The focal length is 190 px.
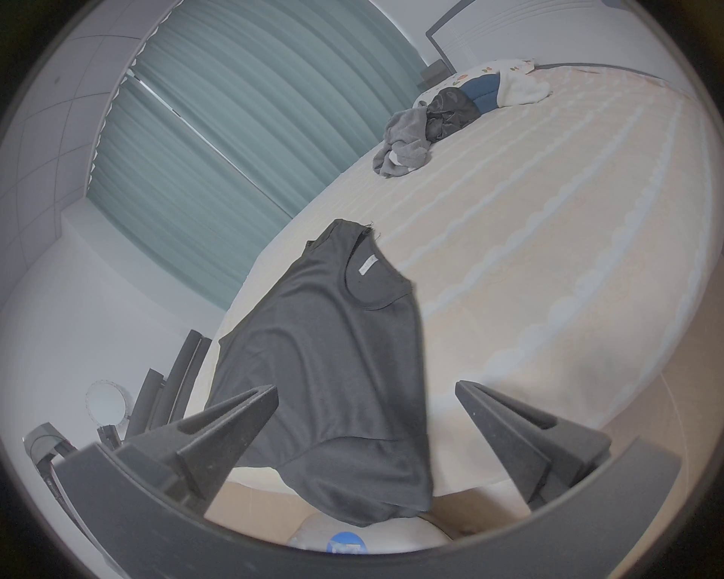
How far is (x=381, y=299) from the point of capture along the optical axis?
0.221 m

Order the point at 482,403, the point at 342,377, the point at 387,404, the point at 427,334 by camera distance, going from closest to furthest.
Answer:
the point at 482,403 → the point at 387,404 → the point at 427,334 → the point at 342,377

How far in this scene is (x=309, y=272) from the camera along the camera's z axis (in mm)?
402

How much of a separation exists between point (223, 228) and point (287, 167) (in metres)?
0.868

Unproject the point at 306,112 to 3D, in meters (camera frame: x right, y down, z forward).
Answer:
(-0.414, -1.318, 1.109)

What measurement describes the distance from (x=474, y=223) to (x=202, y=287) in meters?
2.755

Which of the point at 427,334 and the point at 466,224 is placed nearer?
the point at 427,334

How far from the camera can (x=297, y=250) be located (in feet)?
1.997

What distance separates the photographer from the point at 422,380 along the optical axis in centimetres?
13.7

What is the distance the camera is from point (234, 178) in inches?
52.48

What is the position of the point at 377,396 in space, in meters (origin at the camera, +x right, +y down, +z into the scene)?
(0.013, 0.087, 0.148)

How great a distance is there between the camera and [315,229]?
0.636 metres

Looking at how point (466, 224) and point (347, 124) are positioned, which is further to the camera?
point (347, 124)

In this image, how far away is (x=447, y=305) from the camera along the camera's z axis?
0.538 feet

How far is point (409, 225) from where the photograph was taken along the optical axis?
27.6cm

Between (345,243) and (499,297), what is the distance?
28.9 centimetres

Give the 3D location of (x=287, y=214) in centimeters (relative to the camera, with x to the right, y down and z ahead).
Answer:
(-66.4, -66.8, 161.1)

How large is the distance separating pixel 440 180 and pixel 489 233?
0.587 feet

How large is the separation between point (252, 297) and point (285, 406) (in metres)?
0.578

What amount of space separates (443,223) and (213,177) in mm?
1945

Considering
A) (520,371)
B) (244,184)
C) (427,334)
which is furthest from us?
(244,184)

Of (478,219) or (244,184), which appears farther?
(244,184)

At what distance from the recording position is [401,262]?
241 mm
